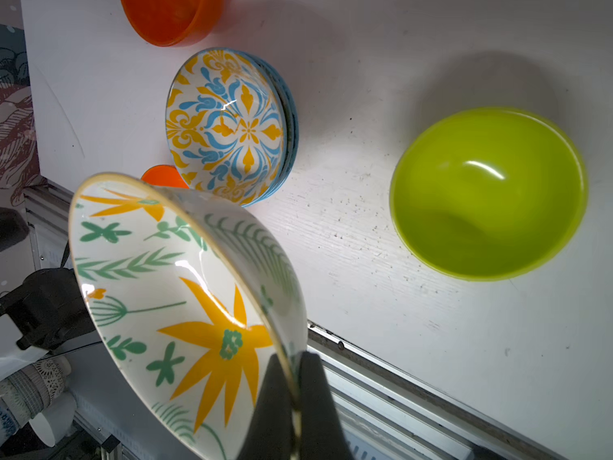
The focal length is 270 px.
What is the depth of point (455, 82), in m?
0.219
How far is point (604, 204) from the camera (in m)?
0.200
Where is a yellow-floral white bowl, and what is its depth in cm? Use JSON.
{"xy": [188, 281], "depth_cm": 14.5}
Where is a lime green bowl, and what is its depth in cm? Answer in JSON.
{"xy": [489, 187], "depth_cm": 21.7}
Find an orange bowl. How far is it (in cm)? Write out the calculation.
Location: (171, 3)
Edge pixels: (123, 8), (222, 8)
Size in pixels = 222 - 123 = 99 px
Real size ≈ 9.4 cm
Distance = focal length × real size / size in pixels = 270 × 9.4 / 99 = 25.6 cm
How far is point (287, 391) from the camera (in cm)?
7.7
